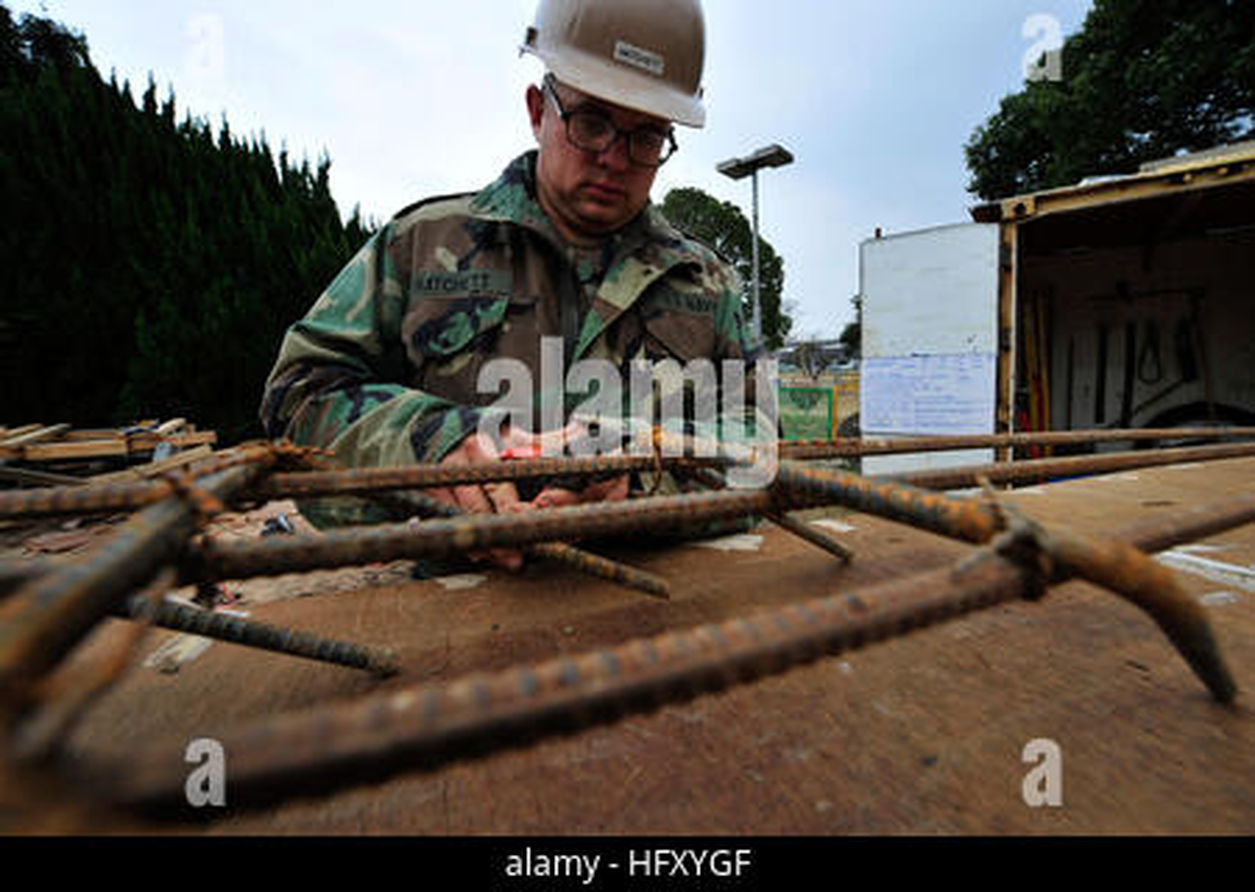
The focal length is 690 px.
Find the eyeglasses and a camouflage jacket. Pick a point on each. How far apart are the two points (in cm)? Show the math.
Eyeglasses: at (609, 135), depth ≈ 67.8 cm
Camouflage jacket: at (481, 316), depth ≈ 69.9 cm
Gap across the image ≈ 21.7 cm
Depth gap = 69.9 - 67.8 = 2.1 cm
Total distance = sqrt(gap across the image^2 + depth gap^2) = sqrt(21.7^2 + 2.1^2) = 21.8 cm
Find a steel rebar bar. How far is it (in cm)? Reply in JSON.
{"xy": [782, 519], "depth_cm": 45.5}
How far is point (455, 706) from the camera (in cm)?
21.2
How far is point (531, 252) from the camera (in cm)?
73.6
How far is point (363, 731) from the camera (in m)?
0.206
